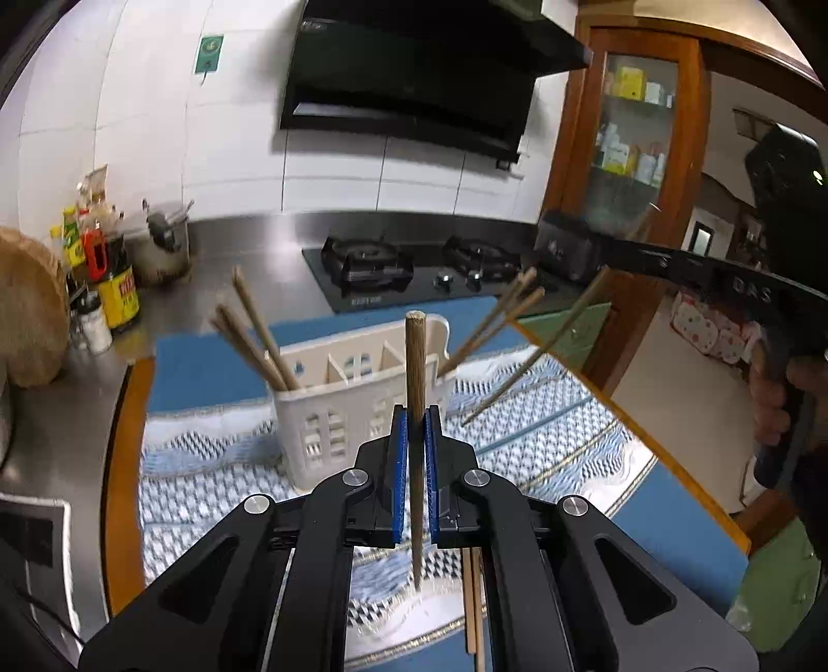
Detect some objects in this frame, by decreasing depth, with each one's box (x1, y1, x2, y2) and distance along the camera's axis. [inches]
black gas stove: [302, 236, 522, 313], 31.3 in
metal cooking pot: [124, 200, 194, 286], 20.2 in

